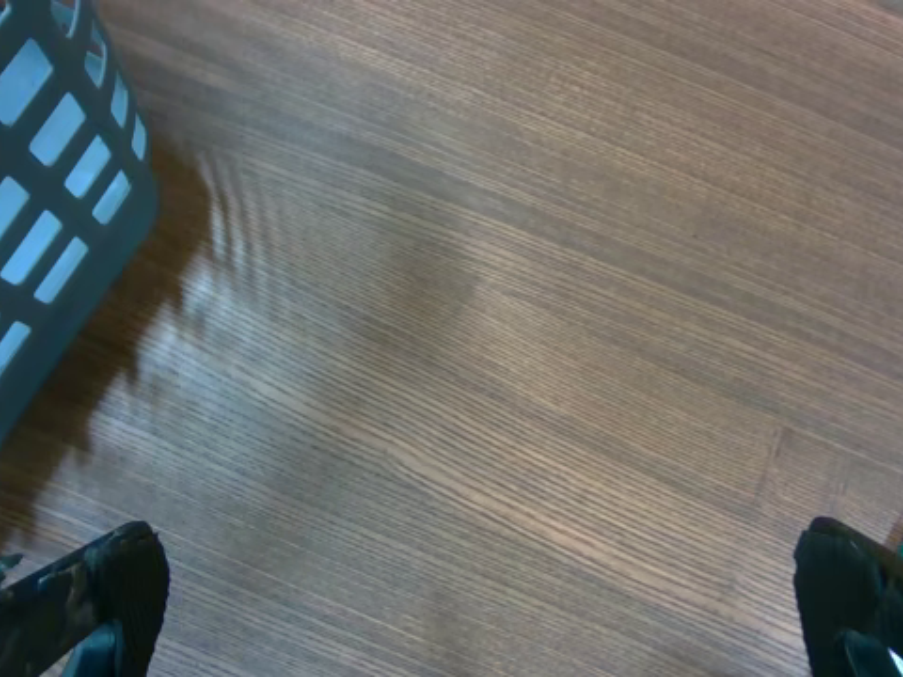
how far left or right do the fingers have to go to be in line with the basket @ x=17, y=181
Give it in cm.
Best guess: 14.3 centimeters left.
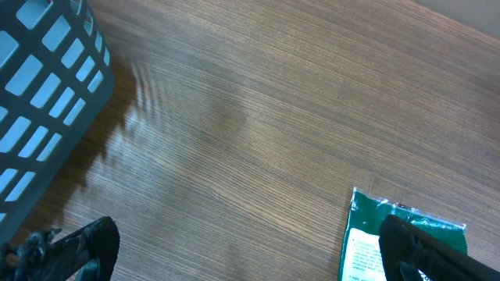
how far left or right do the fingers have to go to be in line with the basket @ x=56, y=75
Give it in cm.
Best guess: 14.3 centimeters left.
